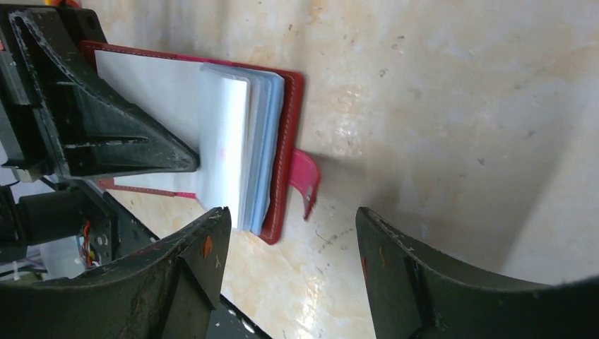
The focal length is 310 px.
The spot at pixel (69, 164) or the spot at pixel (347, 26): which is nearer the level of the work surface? The spot at pixel (347, 26)
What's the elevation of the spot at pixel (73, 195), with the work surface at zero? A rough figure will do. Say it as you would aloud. Two centimetres
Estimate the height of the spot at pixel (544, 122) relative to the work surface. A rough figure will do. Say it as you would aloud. Zero centimetres
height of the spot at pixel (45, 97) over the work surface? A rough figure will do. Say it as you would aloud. Nine centimetres
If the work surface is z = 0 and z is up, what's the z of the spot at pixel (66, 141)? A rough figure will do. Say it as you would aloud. Eight centimetres
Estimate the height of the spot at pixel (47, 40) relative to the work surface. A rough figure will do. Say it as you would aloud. Eight centimetres
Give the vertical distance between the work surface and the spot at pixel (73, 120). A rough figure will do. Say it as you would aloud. Seven centimetres
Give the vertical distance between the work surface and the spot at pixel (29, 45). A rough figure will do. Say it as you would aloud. Nine centimetres
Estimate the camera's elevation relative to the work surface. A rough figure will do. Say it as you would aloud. Thirteen centimetres
